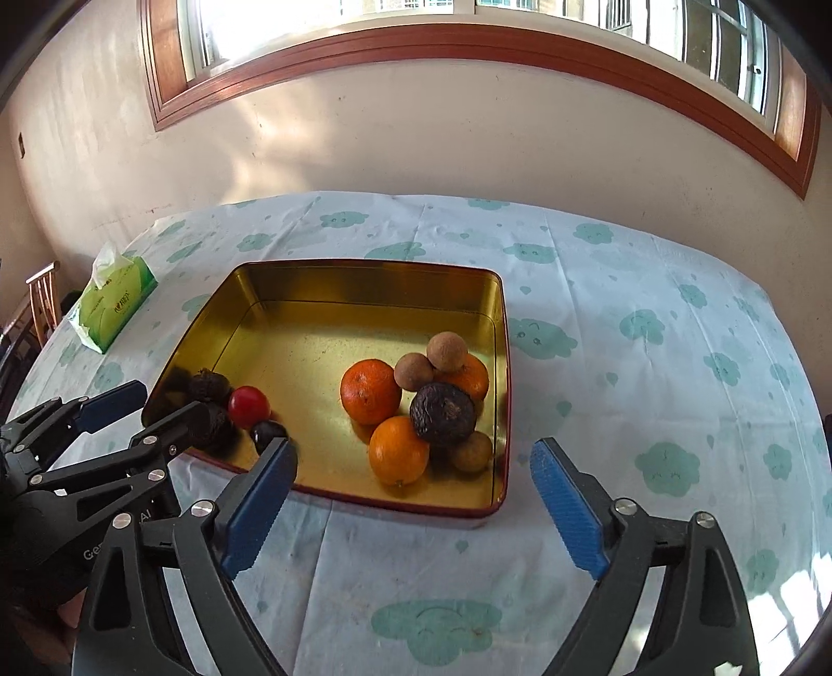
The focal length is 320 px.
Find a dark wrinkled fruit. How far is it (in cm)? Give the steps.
Position in the image: (443, 416)
Endpoints: (410, 413), (475, 413)
Apparent span = 475 - 410 = 65 px
Actual span ≈ 3.6 cm
Depth = focal length · actual span / apparent span = 320 · 3.6 / 65 = 17.7 cm
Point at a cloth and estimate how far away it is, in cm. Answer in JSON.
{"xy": [654, 360], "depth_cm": 23.2}
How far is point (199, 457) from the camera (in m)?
0.149
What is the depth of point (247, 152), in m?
0.535
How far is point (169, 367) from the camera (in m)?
0.186
